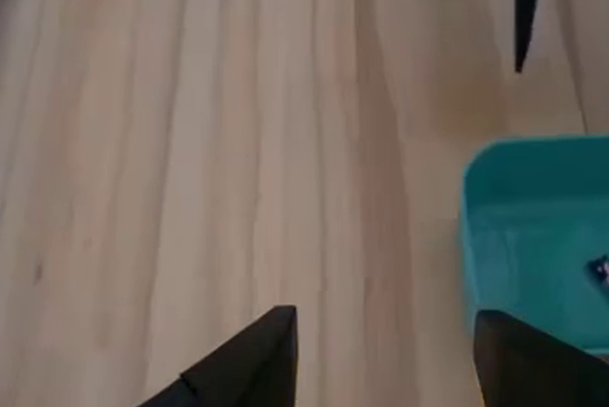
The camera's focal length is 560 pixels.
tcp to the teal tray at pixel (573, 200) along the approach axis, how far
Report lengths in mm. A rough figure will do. Approximately 213 mm.
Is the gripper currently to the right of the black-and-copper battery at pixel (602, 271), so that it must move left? No.
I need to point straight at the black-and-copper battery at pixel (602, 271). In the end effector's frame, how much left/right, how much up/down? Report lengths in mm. 137 mm right / 67 mm down.
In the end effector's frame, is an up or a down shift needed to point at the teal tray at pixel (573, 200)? Down.
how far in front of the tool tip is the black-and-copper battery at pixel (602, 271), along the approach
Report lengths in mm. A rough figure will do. Approximately 184 mm.
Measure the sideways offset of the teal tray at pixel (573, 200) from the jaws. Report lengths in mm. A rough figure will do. 127 mm right.
